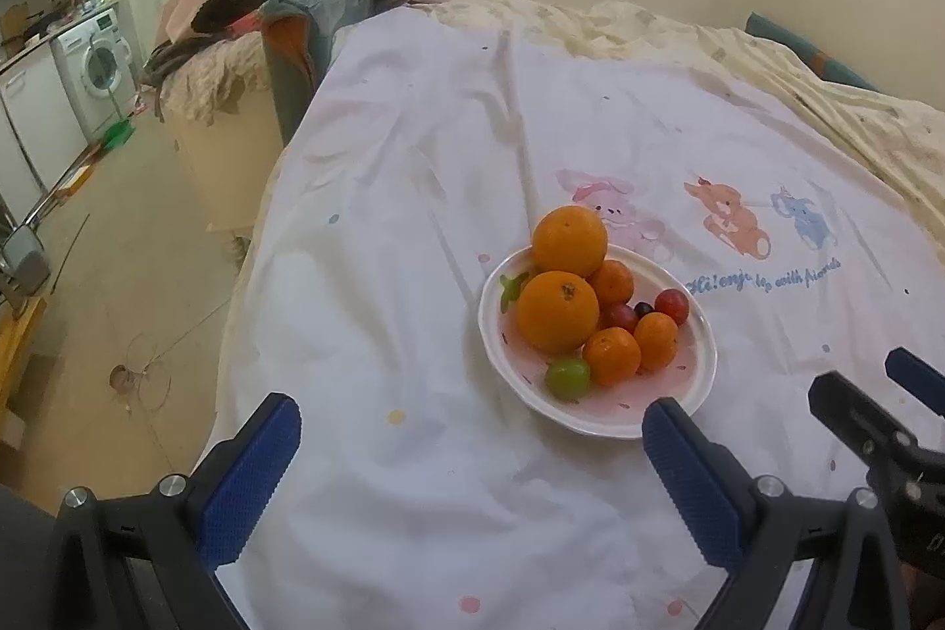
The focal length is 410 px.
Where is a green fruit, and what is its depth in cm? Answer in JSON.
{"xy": [568, 378], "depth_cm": 26.7}
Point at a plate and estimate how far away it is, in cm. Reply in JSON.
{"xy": [612, 411], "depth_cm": 27.0}
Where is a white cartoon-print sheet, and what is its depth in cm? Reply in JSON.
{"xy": [436, 527], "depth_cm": 20.4}
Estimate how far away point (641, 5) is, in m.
1.31
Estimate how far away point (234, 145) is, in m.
0.71
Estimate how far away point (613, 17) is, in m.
0.93
